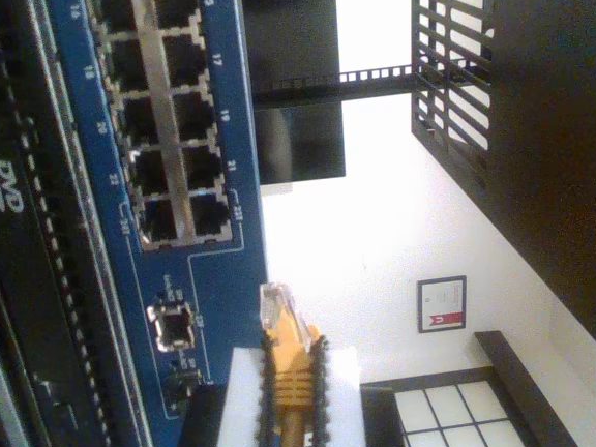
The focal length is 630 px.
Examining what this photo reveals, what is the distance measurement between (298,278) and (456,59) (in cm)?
373.7

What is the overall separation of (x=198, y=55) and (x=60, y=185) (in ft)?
0.15

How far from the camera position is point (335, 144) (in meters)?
2.87

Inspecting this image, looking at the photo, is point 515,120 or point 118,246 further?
point 515,120

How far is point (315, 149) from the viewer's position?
286.9 centimetres

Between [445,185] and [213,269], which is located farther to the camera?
[445,185]

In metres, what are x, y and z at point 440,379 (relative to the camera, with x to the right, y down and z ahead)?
(0.993, 1.087, 4.407)

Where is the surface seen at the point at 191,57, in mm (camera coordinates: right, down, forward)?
(-26, -41, 156)

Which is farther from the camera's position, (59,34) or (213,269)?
(213,269)

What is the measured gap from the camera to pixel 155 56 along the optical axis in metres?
0.15

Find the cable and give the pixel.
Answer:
(291,378)

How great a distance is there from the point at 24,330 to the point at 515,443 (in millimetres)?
4113

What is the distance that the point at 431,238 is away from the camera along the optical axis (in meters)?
4.07

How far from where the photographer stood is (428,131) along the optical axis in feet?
1.89

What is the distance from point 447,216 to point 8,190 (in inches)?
156.94

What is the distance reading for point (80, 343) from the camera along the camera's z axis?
174 mm

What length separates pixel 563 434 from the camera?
3775 millimetres

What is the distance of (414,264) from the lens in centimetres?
415.9
